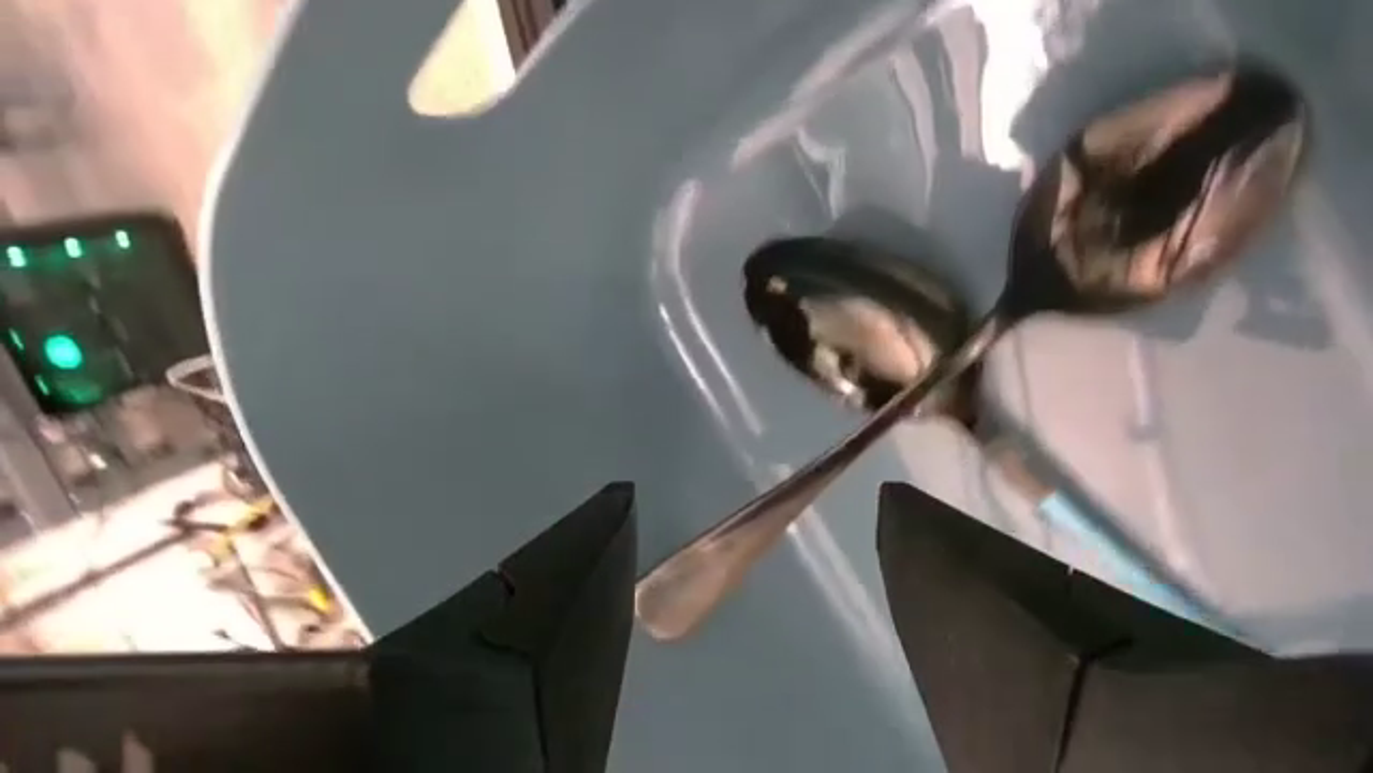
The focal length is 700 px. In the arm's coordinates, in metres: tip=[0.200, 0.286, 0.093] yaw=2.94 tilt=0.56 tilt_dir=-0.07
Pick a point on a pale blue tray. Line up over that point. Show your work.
Pale blue tray: pixel (430, 323)
Going straight down, the gripper lands at: (863, 404)
Gap right in the image: about -0.073 m
Gap up in the image: about 0.019 m
Image right, in the arm's axes = (cos(yaw), sin(yaw)) = (cos(2.94), sin(2.94)) = (-0.980, 0.200)
Image up, in the arm's axes = (-sin(yaw), cos(yaw)) = (-0.200, -0.980)
Move = gap right * image right + gap up * image up = -0.073 * (-0.980, 0.200) + 0.019 * (-0.200, -0.980) = (0.068, -0.033) m
Target = tip + move = (0.200, 0.286) + (0.068, -0.033) = (0.268, 0.253) m
Length of the move = sqrt(0.068^2 + (-0.033)^2) = 0.076 m
Already lined up (within 0.02 m)? 0.076 >= 0.02, so no
